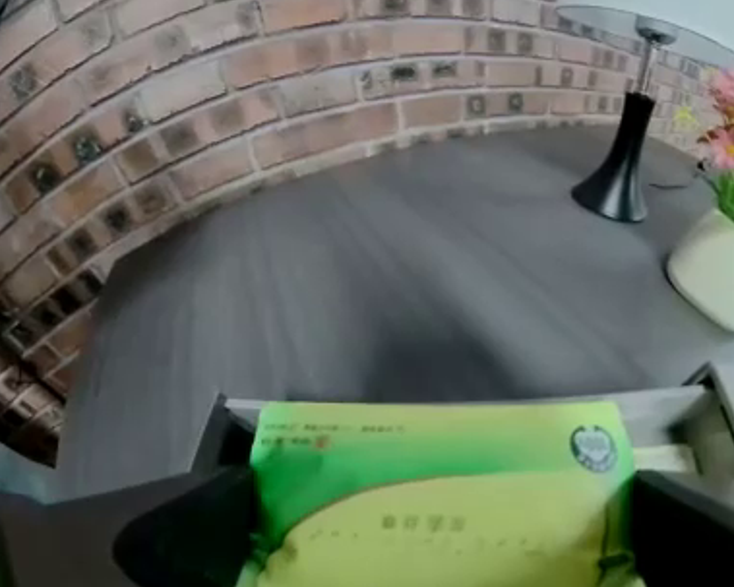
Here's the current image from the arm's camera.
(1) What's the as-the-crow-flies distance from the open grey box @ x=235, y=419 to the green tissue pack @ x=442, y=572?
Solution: Close to 0.11 m.
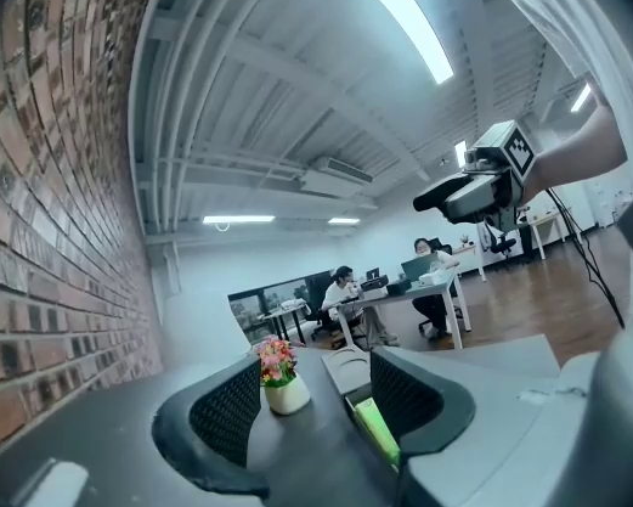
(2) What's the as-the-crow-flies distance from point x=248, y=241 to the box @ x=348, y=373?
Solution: Close to 4.04 m.
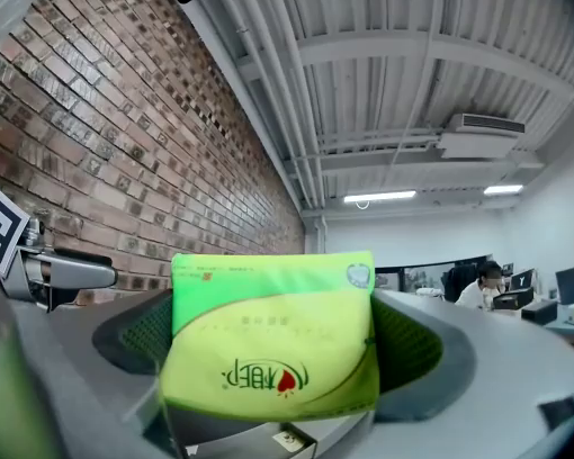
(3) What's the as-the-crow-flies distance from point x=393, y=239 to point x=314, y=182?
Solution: Close to 2.24 m.
